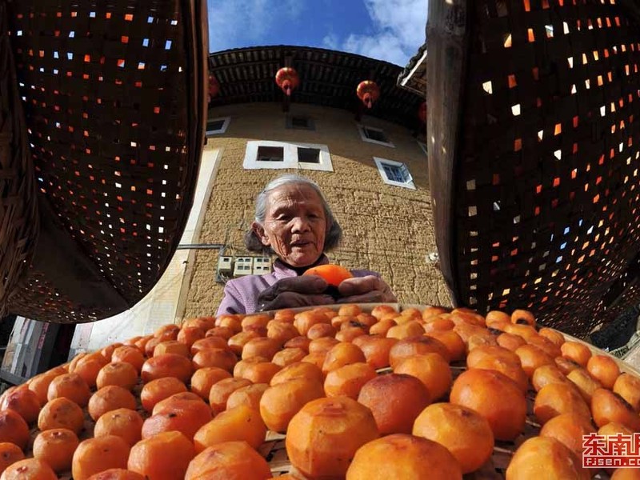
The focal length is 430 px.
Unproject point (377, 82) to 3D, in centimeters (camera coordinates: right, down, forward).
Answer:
(106, -292, 809)

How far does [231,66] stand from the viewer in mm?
7630

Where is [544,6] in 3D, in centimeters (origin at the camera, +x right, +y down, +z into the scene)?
(41, -43, 80)

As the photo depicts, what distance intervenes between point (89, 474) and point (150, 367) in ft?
0.90

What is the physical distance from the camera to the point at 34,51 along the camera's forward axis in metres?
1.04

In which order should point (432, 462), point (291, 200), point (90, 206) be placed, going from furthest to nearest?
1. point (291, 200)
2. point (90, 206)
3. point (432, 462)

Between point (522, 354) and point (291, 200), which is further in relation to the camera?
point (291, 200)

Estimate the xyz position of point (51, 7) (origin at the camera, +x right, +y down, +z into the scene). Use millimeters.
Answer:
(-630, -545, 1003)

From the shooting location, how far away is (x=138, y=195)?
1243 millimetres

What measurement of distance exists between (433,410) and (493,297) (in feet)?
2.57

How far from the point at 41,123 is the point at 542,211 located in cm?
128

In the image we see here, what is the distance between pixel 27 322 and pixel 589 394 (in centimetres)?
692

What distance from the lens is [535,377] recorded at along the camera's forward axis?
2.10ft

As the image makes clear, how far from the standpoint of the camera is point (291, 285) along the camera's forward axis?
1.32 meters

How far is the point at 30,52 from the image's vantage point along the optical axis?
1.04 metres

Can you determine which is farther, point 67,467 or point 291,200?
point 291,200

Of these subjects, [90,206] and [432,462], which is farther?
[90,206]

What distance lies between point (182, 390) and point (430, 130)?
0.73 m

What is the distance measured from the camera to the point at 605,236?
115 cm

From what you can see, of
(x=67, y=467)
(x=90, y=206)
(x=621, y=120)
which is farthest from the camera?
(x=90, y=206)

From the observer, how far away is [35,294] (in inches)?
57.3

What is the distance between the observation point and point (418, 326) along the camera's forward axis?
83 centimetres

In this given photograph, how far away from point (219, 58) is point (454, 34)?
7428 mm
